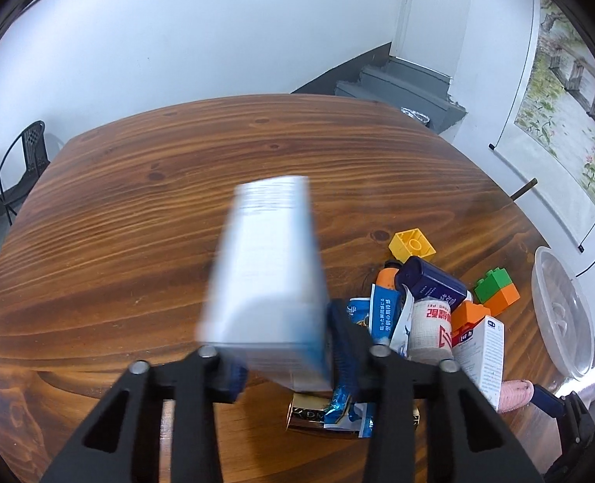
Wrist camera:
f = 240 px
Which would the camera see as farther away: pixel column 440, row 222 or pixel column 440, row 84?
(a) pixel column 440, row 222
(b) pixel column 440, row 84
-> b
In this picture, how far from the camera is the wooden table at column 140, row 187?
(a) 934 mm
(b) 392 mm
(c) 254 mm
(d) 605 mm
-> c
Which one's nearer, pixel column 438, row 181 or pixel column 468, row 322?
(a) pixel column 438, row 181
(b) pixel column 468, row 322
-> b
depth from camera for pixel column 192, row 128
(a) 79 mm
(b) 381 mm
(c) 173 mm
-> b
Where along the depth axis is pixel column 395, row 138, counting from the camera?
(a) 438 mm
(b) 222 mm
(c) 866 mm
(d) 112 mm
-> a
How far off is pixel column 360, row 197 from whoever took this picture?
(a) 415 mm
(b) 182 mm
(c) 275 mm
(d) 628 mm
-> c
